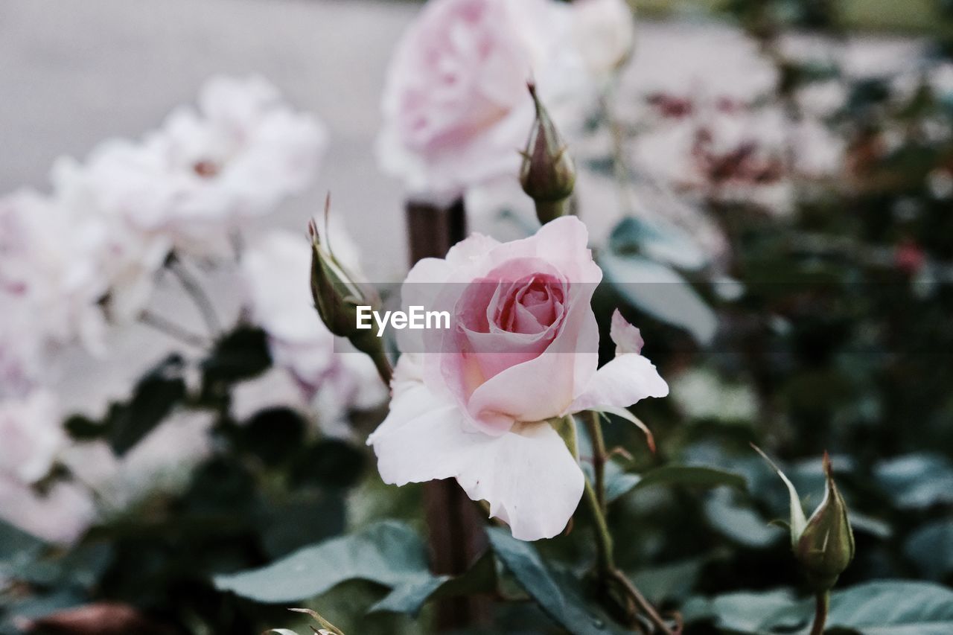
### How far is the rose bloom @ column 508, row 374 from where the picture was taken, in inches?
Approximately 10.4 in.

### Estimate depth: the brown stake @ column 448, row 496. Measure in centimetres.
Depth: 47.0 cm.

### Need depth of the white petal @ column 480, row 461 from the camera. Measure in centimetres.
The white petal @ column 480, row 461 sits about 26.6 cm away.

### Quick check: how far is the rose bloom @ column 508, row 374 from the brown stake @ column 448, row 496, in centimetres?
I'd say 21.6 cm.

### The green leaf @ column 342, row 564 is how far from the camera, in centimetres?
It's roughly 33.7 cm from the lens.

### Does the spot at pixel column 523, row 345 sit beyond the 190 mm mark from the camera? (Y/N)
Y

